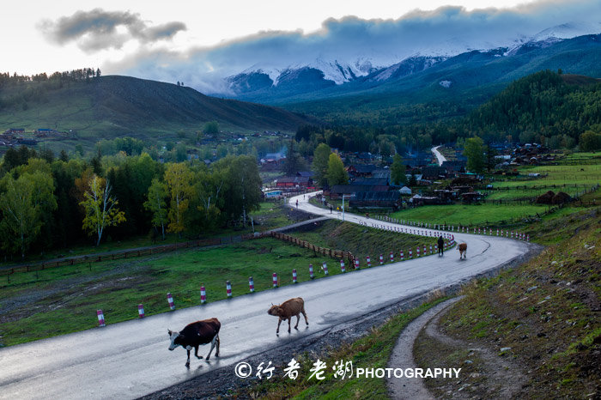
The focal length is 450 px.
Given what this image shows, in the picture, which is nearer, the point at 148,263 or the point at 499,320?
the point at 499,320

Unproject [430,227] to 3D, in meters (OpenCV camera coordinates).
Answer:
(18.64, 4.00, 64.38)

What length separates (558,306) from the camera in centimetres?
1305

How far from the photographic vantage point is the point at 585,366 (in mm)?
9148

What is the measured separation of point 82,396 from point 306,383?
22.4 feet

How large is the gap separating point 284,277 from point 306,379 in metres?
24.4

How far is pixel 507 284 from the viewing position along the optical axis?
18.8 m

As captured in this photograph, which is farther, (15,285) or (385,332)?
(15,285)

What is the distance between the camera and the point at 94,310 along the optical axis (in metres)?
28.8

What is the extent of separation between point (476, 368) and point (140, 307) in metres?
16.6

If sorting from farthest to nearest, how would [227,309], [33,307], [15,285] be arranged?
[15,285] > [33,307] > [227,309]

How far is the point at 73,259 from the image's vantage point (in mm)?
56000

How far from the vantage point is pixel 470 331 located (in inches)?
568

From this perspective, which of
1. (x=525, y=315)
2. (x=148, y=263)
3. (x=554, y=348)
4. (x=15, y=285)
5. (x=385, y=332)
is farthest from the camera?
(x=148, y=263)

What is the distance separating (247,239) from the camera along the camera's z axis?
69.0 metres

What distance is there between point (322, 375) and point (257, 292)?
12449 mm

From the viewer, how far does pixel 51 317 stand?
1075 inches

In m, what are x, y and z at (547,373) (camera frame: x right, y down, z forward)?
(5.27, 3.71, 9.59)

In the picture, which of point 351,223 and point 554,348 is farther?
point 351,223

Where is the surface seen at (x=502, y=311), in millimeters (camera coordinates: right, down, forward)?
(6732, 3702, 14961)

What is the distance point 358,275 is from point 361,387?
1898 cm

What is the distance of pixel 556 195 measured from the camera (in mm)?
68750

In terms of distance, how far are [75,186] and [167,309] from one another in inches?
2149
